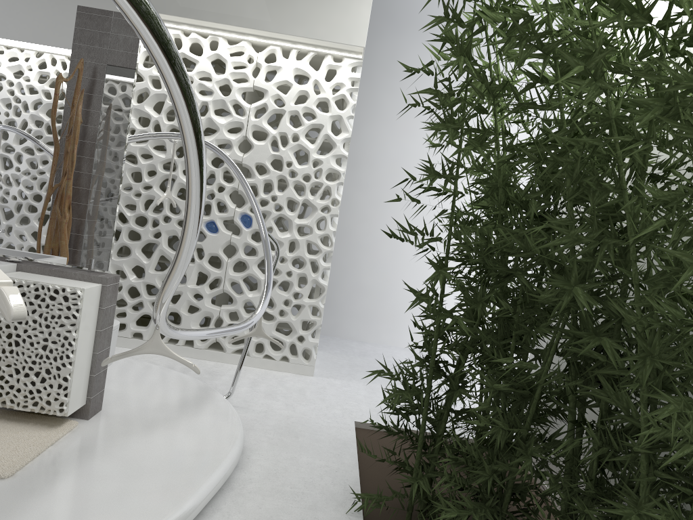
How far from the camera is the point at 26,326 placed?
321cm

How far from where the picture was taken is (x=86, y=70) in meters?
3.52

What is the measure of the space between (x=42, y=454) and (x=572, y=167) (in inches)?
111

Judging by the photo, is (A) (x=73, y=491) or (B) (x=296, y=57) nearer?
(A) (x=73, y=491)

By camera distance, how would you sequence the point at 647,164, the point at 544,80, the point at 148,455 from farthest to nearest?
the point at 148,455, the point at 544,80, the point at 647,164

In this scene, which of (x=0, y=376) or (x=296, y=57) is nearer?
(x=0, y=376)

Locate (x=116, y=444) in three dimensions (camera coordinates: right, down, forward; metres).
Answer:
(-1.25, 1.00, 3.24)

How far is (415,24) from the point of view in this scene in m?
7.97

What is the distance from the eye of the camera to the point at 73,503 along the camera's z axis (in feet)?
8.46

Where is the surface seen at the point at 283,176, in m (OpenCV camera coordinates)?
(-0.61, -0.81, 5.82)

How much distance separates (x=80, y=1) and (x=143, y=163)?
2388 millimetres

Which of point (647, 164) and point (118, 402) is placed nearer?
point (647, 164)

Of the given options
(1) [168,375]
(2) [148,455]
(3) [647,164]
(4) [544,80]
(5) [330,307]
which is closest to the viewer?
(3) [647,164]

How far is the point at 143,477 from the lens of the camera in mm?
2922

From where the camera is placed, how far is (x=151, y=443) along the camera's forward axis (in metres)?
3.33

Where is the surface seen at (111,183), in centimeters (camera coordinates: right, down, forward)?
(-140, -46, 356)

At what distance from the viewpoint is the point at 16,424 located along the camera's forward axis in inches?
128

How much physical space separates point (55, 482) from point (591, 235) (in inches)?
99.1

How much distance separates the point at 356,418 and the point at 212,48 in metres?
4.00

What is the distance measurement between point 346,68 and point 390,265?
3.11 metres

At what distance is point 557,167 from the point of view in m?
2.92

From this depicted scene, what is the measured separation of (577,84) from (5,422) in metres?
3.34

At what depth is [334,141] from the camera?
5794mm
